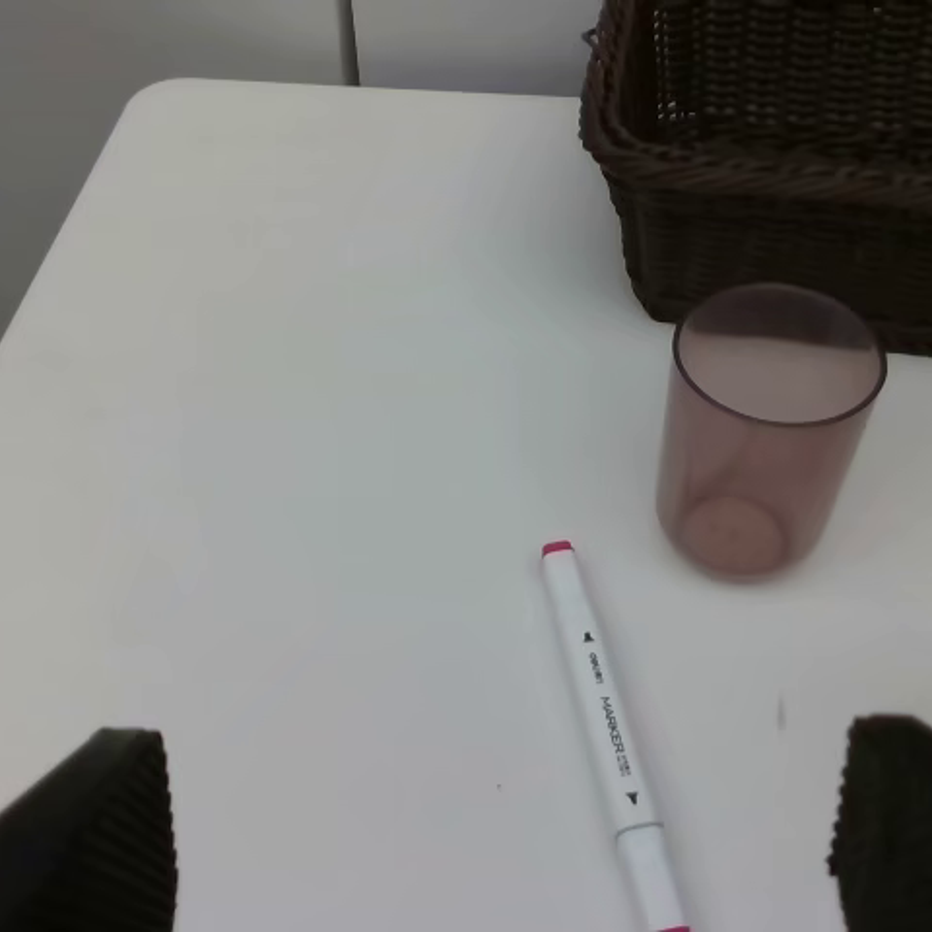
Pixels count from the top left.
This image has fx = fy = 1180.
In a list sorted by increasing x-coordinate, would an object exactly at the image centre come after or before the cup?
=> before
Which vertical edge of the picture, right or left, is furthest from the cup?
=> left
